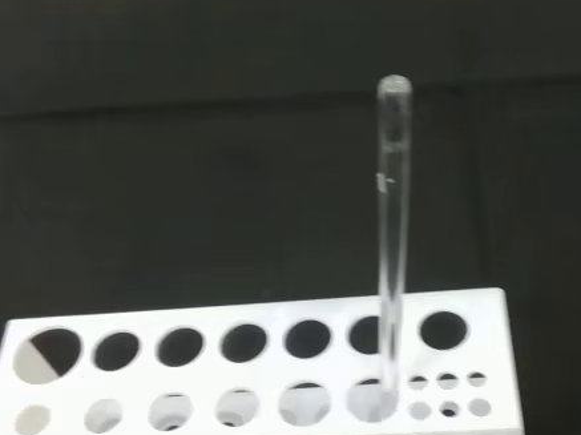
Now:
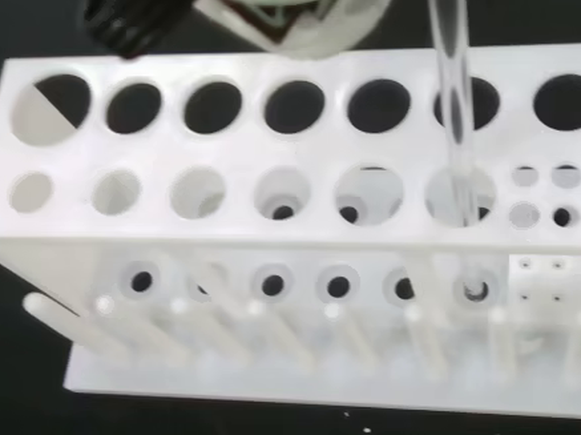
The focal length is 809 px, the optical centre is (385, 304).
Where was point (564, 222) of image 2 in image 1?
[449, 414]
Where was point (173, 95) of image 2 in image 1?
[148, 339]
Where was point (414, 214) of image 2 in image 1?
[339, 414]
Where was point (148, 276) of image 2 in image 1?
out of view
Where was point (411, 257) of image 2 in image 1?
out of view
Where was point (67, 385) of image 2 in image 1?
out of view
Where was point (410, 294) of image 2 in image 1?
out of view
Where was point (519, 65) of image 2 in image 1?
[406, 306]
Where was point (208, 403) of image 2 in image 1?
out of view
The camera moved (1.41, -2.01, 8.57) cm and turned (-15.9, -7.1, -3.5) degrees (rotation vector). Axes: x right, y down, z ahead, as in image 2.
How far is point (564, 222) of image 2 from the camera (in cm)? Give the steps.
Same point in image 1: (449, 414)
Lens distortion: small
Without the rotation = (449, 414) rotated by (15.9, 7.1, 3.5) degrees = (552, 195)
Parallax in y = 195 − 222 = -27 px
Pixels from centre = 195 − 304 = -109 px
Depth = (focal length × move down − pixels from centre × move ahead) ÷ parallax = (809 × (-2.01) − (-109) × 8.57) ÷ (-27) = (-1626.09 − (-934.13)) ÷ (-27) = -691.96 ÷ (-27) = 25.6 cm
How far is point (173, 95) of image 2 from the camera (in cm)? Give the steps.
Same point in image 1: (148, 339)
Lens distortion: small
Without the rotation = (148, 339) rotated by (15.9, 7.1, 3.5) degrees = (254, 101)
Parallax in x = 254 − 173 = 81 px
Pixels from centre = 254 − 385 = -131 px
Depth = (focal length × move right − pixels from centre × move ahead) ÷ parallax = (809 × 1.41 − (-131) × 8.57) ÷ 81 = (1140.69 − (-1122.67)) ÷ 81 = 2263.36 ÷ 81 = 27.9 cm
